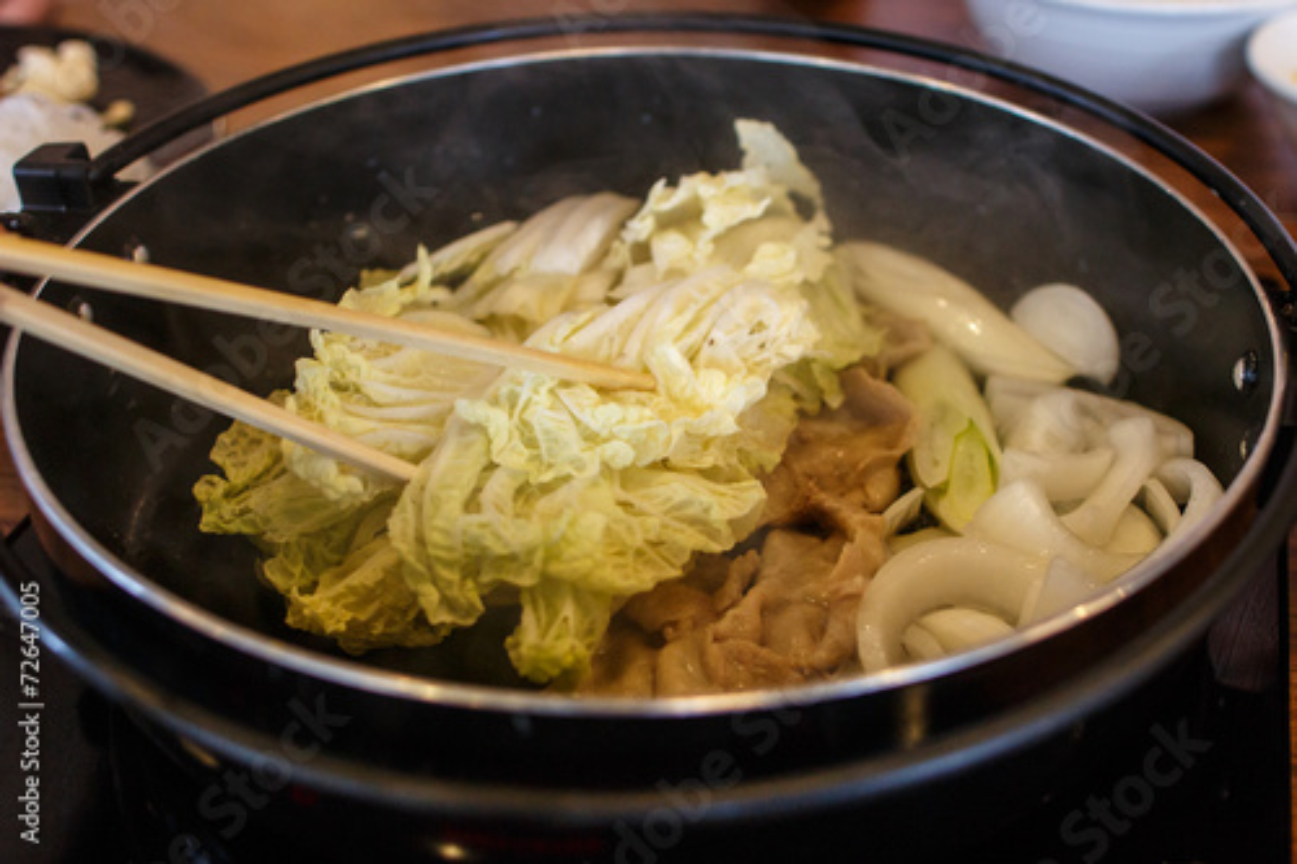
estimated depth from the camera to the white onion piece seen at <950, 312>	339 mm
